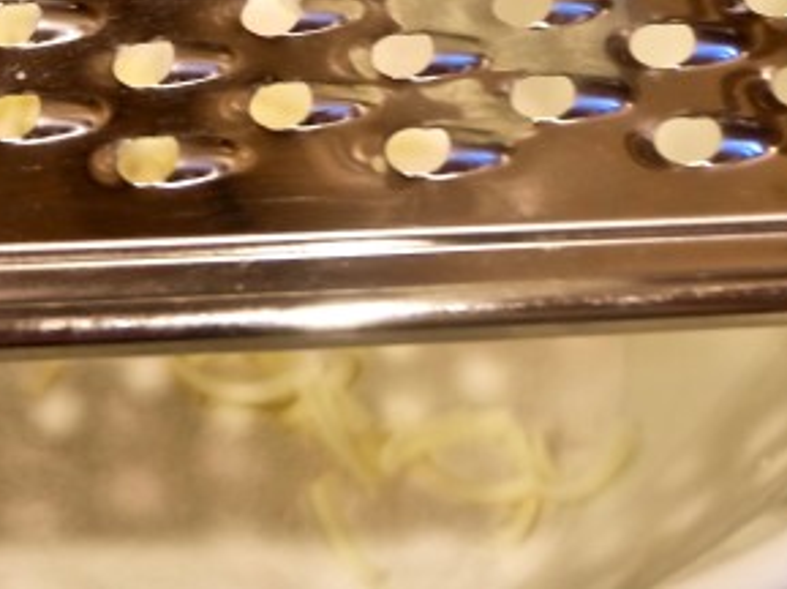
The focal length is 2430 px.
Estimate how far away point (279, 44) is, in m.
0.33
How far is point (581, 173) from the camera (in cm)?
31.2
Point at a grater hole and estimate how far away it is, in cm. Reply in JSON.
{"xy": [437, 154], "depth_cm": 31.5}
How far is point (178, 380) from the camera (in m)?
0.39
